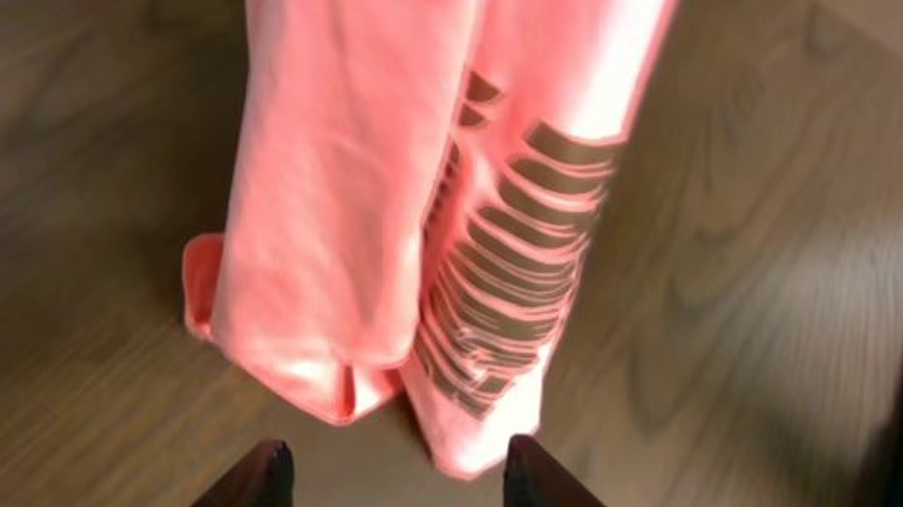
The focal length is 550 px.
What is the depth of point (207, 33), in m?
0.434
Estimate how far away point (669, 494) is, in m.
0.366
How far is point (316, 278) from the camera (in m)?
0.229
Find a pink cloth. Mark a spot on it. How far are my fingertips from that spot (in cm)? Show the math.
Where the fingertips would meet: pixel (380, 463), depth ≈ 9.5 cm
Pink cloth: pixel (447, 73), depth ≈ 15.5 cm
Forward = object depth − fingertip depth = 15.5 − 9.5 = 6.0 cm
Right of the fingertips ≈ 1.8 cm
Down from the fingertips ≈ -8.9 cm
Distance = √(forward² + right² + down²) = √(6.0² + 1.8² + (-8.9)²) = 10.9 cm
